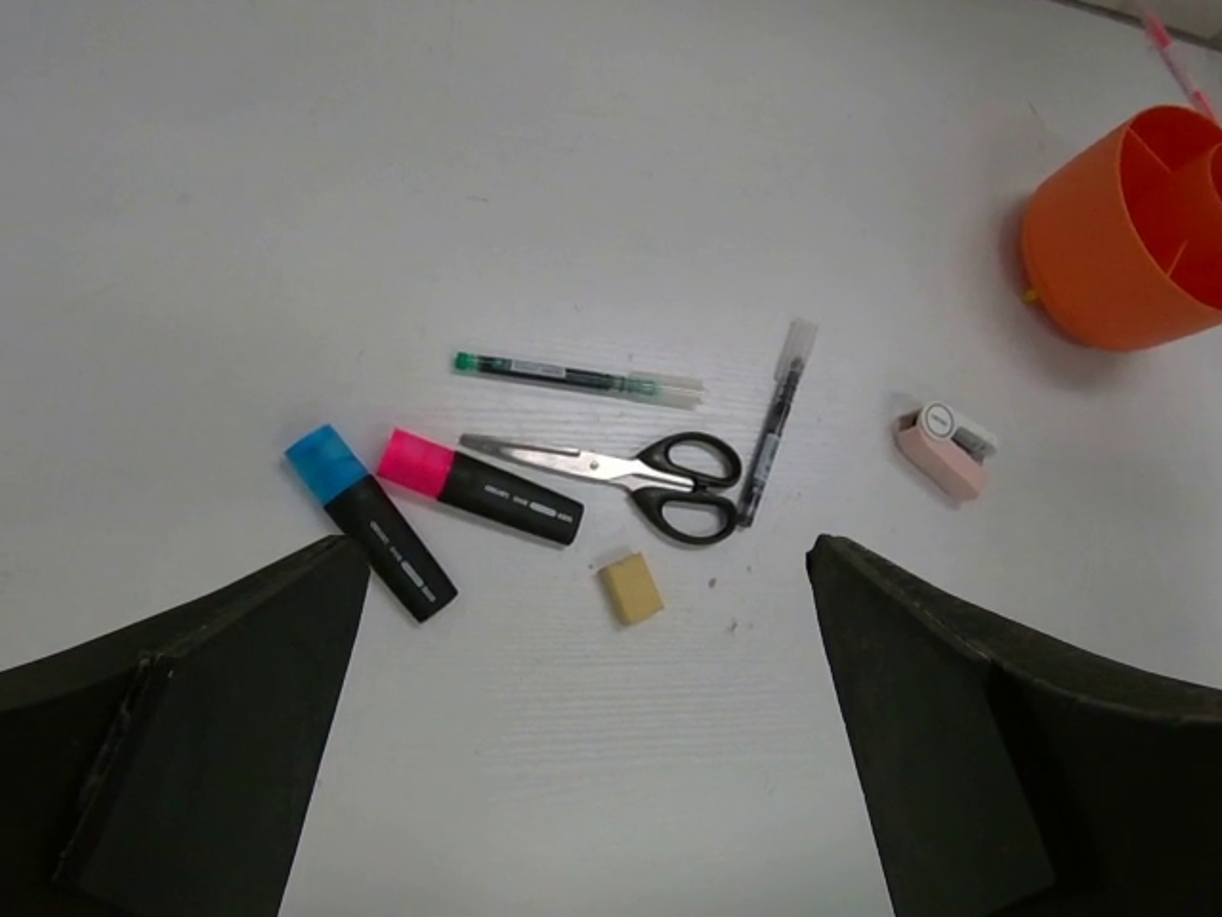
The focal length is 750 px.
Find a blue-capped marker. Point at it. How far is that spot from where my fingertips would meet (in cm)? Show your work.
Where the fingertips would meet: at (586, 551), depth: about 14.9 cm
Blue-capped marker: at (319, 457), depth: about 35.1 cm
Ahead = object depth - fingertip depth = 35.1 - 14.9 = 20.2 cm
Right of the fingertips: about -13.4 cm
Down from the fingertips: about -2.2 cm
Total distance = sqrt(ahead^2 + right^2 + down^2) = sqrt(20.2^2 + (-13.4)^2 + (-2.2)^2) = 24.3 cm
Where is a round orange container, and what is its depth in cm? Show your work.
Location: (1121, 230)
Edges: (1121, 127), (1121, 350)
Size in pixels = 350 - 127 = 223 px
True size: about 14.4 cm
Depth = focal length * true size / size in pixels = 750 * 14.4 / 223 = 48.4 cm
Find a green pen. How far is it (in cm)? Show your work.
Location: (638, 386)
Edges: (453, 364), (701, 395)
Size in pixels = sqrt((701 - 453)^2 + (395 - 364)^2) = 250 px
True size: about 14.2 cm
Depth = focal length * true size / size in pixels = 750 * 14.2 / 250 = 42.6 cm
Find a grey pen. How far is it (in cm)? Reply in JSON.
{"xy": [799, 342], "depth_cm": 46.8}
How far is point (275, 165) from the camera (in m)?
0.39
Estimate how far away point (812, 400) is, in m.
0.46
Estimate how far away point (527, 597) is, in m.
0.38
